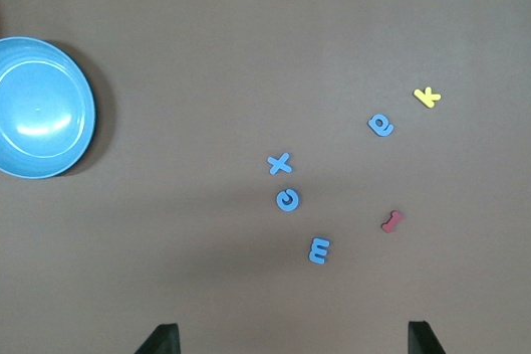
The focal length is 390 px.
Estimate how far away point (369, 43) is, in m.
0.538
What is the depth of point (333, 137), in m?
0.558
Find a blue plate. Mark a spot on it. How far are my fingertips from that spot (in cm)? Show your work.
Where the fingertips would meet: at (294, 328), depth ≈ 16.4 cm
Blue plate: at (44, 97), depth ≈ 56.3 cm
Forward = object depth - fingertip depth = 56.3 - 16.4 = 39.9 cm
Right of the fingertips ≈ -39.3 cm
Down from the fingertips ≈ -19.1 cm
Total distance = √(forward² + right² + down²) = √(39.9² + (-39.3)² + (-19.1)²) = 59.2 cm
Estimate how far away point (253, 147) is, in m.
0.565
